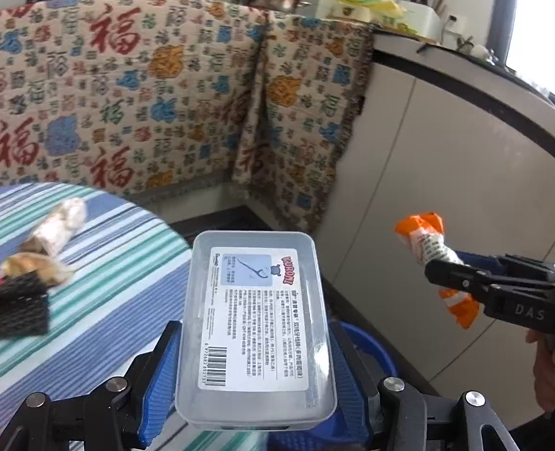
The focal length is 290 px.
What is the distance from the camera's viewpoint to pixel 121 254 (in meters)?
0.30

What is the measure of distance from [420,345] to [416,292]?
0.495ft

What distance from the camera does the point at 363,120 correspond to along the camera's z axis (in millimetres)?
658

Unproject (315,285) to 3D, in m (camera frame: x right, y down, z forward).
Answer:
(0.017, 0.026, 0.125)

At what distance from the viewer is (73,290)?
0.793 feet

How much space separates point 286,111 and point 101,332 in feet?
2.26

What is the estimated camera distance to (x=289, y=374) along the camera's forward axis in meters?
0.10

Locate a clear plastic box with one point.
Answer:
(256, 318)

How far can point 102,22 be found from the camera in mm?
428

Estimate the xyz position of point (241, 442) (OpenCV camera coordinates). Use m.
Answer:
(-0.024, 0.164, 0.174)

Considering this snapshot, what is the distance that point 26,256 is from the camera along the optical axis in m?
0.22

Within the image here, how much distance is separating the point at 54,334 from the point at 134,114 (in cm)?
59.4

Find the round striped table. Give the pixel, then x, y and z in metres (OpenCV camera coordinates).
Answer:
[105,308], at (-0.166, 0.079, 0.238)

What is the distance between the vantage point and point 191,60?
2.077ft

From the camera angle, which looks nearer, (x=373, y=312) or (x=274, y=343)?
(x=274, y=343)

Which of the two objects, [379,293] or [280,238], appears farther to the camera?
[379,293]

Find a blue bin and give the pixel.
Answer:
(378,350)

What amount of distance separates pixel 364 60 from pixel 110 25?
0.57 m

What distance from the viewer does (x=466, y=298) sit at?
19.2 cm

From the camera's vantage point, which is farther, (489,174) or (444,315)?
(444,315)
